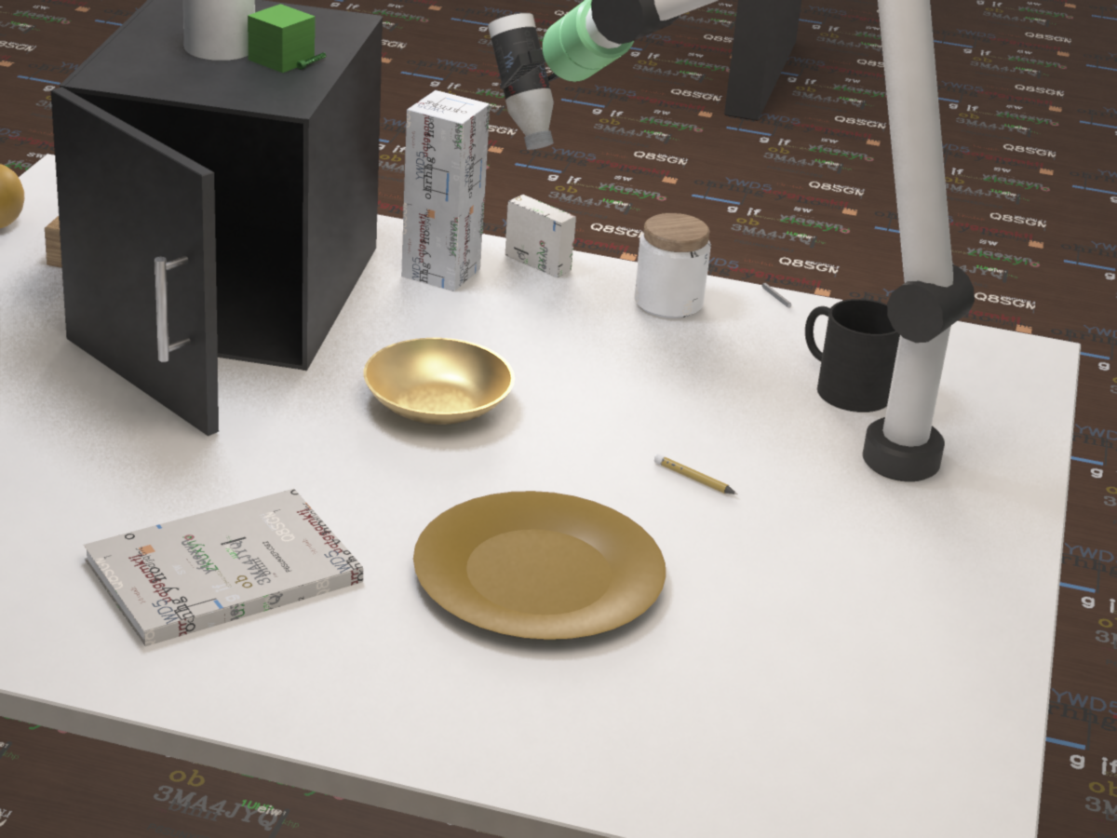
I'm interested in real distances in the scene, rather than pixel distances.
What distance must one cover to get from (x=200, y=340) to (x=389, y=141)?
100.77 inches

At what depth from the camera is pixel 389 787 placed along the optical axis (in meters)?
1.641

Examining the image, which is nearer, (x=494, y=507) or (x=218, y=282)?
(x=494, y=507)

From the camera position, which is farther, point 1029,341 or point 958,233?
point 958,233

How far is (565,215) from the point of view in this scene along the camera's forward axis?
2.396 m

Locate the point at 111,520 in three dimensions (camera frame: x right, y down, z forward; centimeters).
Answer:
(-42.6, 9.7, 192.4)

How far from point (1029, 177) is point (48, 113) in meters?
2.214

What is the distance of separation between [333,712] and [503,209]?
263.6 cm

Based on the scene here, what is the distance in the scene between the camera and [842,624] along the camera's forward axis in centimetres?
186.6

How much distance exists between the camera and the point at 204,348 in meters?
2.006

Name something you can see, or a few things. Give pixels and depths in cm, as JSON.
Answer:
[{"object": "pen", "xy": [693, 474], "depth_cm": 205.2}, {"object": "cube", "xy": [280, 37], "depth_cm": 211.6}]

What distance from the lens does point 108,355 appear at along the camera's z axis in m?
2.150

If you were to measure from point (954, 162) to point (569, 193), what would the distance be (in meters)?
0.937

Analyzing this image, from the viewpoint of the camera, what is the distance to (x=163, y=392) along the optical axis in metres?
2.093

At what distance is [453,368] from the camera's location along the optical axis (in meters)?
2.189

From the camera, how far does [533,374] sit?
2216 mm

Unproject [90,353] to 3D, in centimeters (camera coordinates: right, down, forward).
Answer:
(-50.4, -7.1, 217.6)

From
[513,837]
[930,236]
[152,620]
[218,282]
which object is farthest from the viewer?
[218,282]
